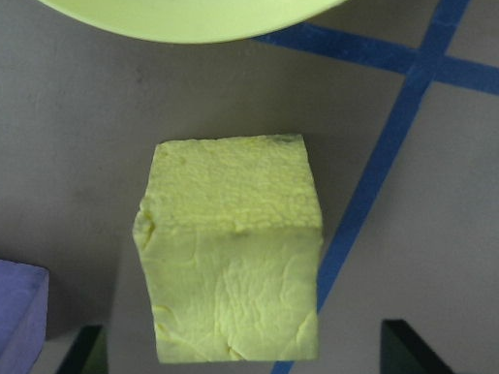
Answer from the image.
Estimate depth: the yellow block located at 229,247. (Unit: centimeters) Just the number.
13.6
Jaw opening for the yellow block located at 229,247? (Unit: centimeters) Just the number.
5.6
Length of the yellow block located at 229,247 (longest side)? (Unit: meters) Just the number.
0.083
